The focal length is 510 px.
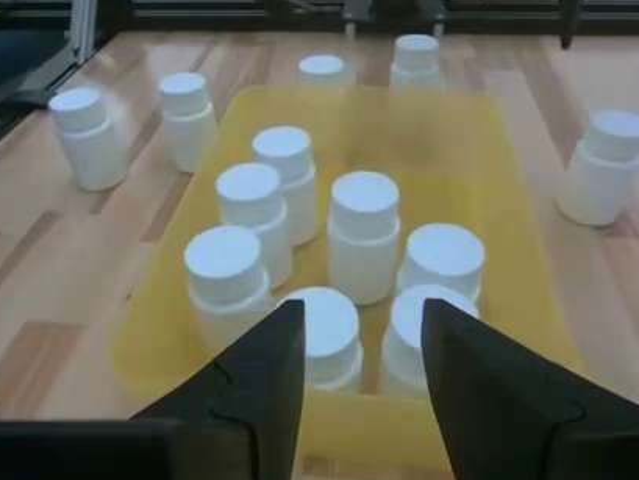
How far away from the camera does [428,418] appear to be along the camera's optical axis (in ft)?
0.63

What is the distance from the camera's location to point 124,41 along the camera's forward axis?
2.100ft

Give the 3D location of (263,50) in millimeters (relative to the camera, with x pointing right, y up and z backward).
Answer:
(-67, 225, -599)

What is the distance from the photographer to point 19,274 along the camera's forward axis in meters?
0.33

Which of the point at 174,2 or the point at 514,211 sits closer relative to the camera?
the point at 514,211

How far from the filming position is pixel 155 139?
0.45 meters

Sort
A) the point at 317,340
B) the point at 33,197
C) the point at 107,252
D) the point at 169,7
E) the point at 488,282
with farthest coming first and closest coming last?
the point at 169,7, the point at 33,197, the point at 107,252, the point at 488,282, the point at 317,340

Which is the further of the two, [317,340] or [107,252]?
[107,252]

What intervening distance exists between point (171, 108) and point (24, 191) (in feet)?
0.46

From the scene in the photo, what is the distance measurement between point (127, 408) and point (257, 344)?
0.679 ft

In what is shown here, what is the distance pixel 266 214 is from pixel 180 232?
0.150ft

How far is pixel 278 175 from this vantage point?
0.923ft

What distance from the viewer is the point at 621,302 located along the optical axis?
0.30 metres

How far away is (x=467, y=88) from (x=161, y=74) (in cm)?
33.1

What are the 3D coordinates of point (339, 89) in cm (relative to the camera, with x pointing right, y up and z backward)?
(1.5, 11.0, -37.0)

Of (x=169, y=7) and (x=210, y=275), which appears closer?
(x=210, y=275)

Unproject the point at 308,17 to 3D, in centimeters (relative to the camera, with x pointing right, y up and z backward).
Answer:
(-1.4, 28.0, -63.5)

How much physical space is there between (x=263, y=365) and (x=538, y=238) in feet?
0.67

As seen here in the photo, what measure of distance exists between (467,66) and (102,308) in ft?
1.46

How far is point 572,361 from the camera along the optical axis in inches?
7.69

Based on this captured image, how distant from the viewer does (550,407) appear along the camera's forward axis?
2.45 inches

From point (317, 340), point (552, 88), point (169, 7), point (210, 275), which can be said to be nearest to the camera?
point (317, 340)

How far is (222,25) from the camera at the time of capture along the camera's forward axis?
0.65m
